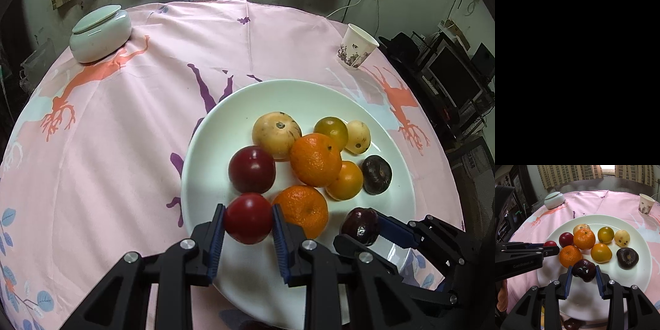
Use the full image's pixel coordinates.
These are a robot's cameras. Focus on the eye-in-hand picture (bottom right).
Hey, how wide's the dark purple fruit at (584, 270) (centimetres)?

about 3.5cm

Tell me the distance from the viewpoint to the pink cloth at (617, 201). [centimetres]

about 32.6cm

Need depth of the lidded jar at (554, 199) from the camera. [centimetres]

about 37.2cm

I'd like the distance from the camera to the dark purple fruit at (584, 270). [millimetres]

about 103mm

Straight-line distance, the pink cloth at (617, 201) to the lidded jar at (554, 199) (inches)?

about 14.0in

